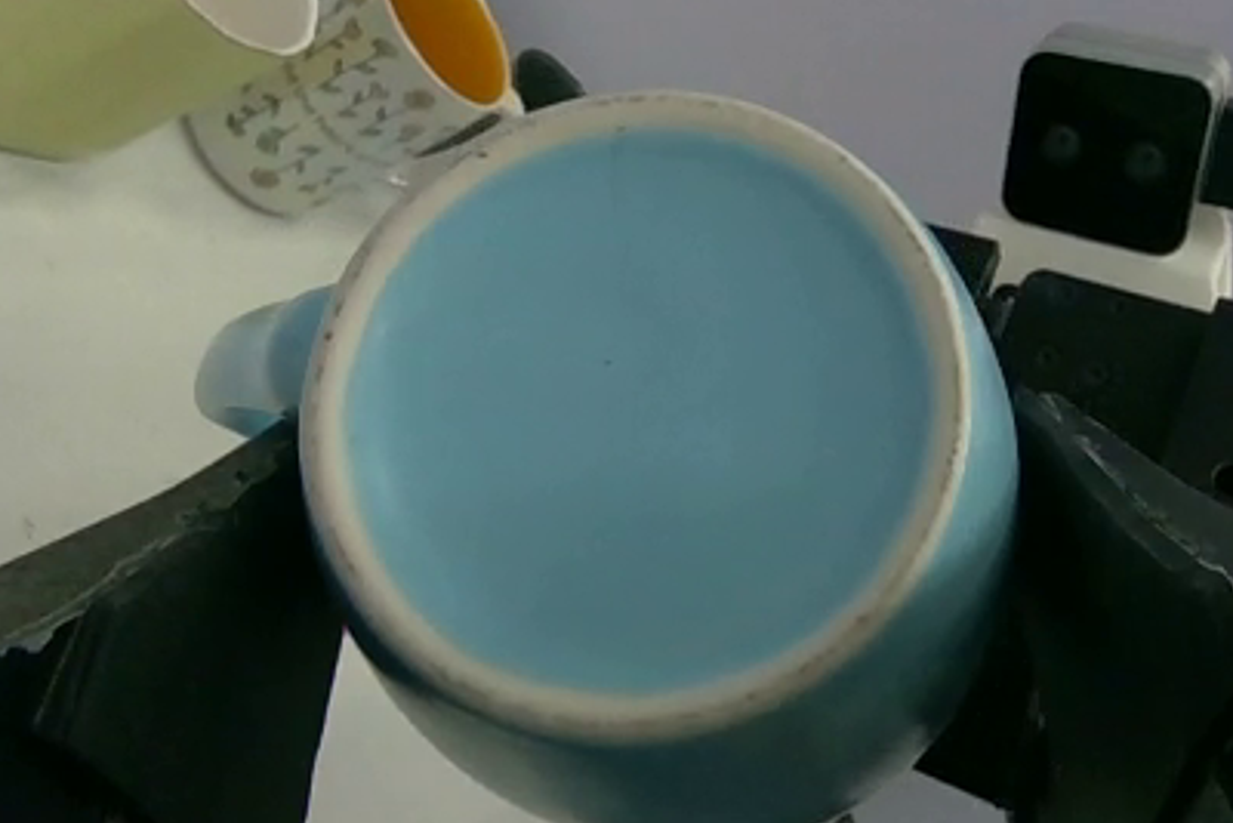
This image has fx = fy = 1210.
Determine whether the light blue cup is narrower than 3 cm. -> No.
From this vantage point, how far off is the light blue cup? [centimeters] Roughly is fine. Use a full sentence. -> The z-distance from the camera to the light blue cup is 11 cm.
